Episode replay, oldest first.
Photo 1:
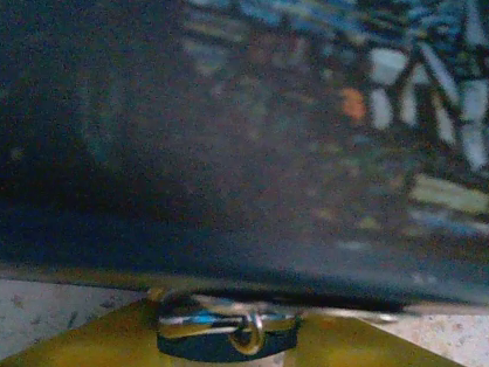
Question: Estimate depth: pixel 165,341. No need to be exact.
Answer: 3 inches

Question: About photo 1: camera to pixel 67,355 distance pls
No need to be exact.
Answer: 3 inches

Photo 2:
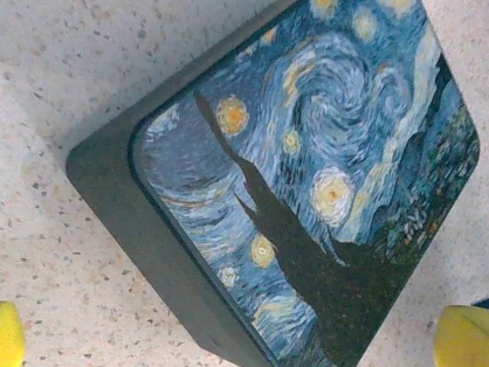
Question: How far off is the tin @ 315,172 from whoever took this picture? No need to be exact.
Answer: 7 inches

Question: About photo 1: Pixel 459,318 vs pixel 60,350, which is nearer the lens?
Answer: Pixel 60,350

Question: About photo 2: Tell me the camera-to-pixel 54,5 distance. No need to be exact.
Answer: 7 inches

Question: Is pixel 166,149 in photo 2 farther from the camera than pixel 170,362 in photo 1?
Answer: Yes

